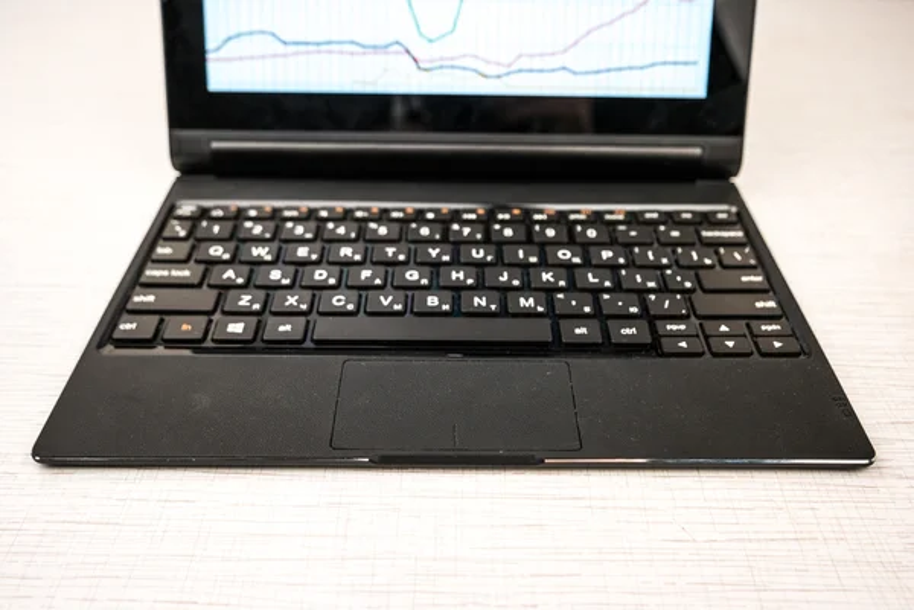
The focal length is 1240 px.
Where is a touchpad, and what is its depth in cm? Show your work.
Location: (457, 406)
Edge pixels: (338, 406), (573, 406)
Apparent size = 573 - 338 = 235 px
True size ≈ 7.9 cm
Distance = focal length · true size / apparent size = 1240 · 7.9 / 235 = 41.7 cm
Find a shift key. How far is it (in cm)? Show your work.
Location: (172, 301)
Edge pixels: (127, 302), (215, 301)
Apparent size = √((215 - 127)² + (302 - 301)²) = 88 px
True size ≈ 3.2 cm
Distance = focal length · true size / apparent size = 1240 · 3.2 / 88 = 45.1 cm
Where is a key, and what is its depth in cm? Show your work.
Location: (431, 330)
Edge pixels: (316, 330), (550, 330)
Apparent size = 550 - 316 = 234 px
True size ≈ 8.4 cm
Distance = focal length · true size / apparent size = 1240 · 8.4 / 234 = 44.5 cm
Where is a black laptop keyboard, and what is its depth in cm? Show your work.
Location: (457, 282)
Edge pixels: (140, 276), (768, 288)
Apparent size = √((768 - 140)² + (288 - 276)²) = 628 px
True size ≈ 23.5 cm
Distance = focal length · true size / apparent size = 1240 · 23.5 / 628 = 46.4 cm
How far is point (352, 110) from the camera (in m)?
0.520
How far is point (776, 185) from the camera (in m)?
0.558
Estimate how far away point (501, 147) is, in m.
0.524
